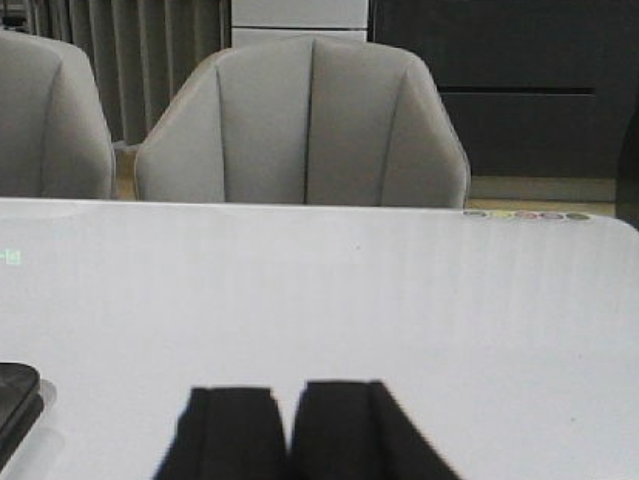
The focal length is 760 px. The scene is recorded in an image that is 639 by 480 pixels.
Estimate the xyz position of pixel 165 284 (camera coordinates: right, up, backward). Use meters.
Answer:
(-0.137, -0.040, -0.668)

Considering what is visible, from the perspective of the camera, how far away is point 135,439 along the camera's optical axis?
0.453 meters

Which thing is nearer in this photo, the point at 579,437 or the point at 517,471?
the point at 517,471

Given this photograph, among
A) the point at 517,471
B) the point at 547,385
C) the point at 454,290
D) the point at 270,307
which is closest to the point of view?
the point at 517,471

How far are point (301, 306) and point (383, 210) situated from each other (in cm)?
27.2

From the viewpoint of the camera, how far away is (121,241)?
768 mm

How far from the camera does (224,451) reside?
0.325 ft

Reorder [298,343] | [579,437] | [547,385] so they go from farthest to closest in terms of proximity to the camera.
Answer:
[298,343]
[547,385]
[579,437]

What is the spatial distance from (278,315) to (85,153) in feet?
1.928

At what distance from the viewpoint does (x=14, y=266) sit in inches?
27.59

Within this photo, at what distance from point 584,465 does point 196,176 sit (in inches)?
31.27

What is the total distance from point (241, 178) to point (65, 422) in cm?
73.2

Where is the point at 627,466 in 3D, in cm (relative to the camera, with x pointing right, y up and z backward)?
(17.5, -12.9, -45.1)

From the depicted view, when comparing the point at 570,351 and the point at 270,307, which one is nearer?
the point at 570,351

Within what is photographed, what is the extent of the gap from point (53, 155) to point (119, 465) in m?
0.789

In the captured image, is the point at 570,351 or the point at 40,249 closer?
the point at 570,351

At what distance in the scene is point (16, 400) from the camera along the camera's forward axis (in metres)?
0.419

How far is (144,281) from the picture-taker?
0.674m

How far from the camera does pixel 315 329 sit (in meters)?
0.597

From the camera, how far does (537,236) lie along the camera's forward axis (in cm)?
80.5

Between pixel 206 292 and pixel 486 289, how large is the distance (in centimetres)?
24.6

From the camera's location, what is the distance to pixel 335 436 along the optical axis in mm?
107

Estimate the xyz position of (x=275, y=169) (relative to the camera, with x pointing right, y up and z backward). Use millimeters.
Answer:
(-69, 110, -1177)
